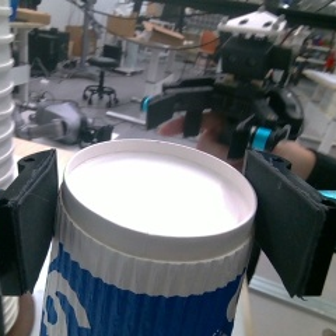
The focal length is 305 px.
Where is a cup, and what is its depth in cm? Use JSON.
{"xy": [142, 294], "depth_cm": 7.2}
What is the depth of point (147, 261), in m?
0.07
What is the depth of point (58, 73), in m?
4.08
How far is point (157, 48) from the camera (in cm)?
242.2
